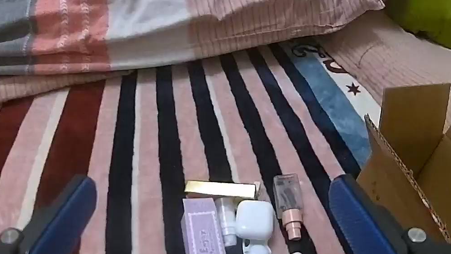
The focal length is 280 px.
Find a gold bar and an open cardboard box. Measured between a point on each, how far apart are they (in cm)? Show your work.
Gold bar: pixel (220, 188), depth ≈ 32.8 cm
Open cardboard box: pixel (444, 173), depth ≈ 27.0 cm
Offset across the image ≈ 30.9 cm
Depth offset = 32.8 - 27.0 = 5.8 cm
Straight-line distance = sqrt(offset across the image^2 + depth offset^2) = sqrt(30.9^2 + 5.8^2) = 31.4 cm
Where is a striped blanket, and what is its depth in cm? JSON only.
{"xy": [106, 173], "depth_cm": 35.8}
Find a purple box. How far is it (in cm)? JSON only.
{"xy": [204, 242], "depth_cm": 26.8}
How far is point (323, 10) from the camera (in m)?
0.560
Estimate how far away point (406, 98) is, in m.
0.261
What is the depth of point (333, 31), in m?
0.573
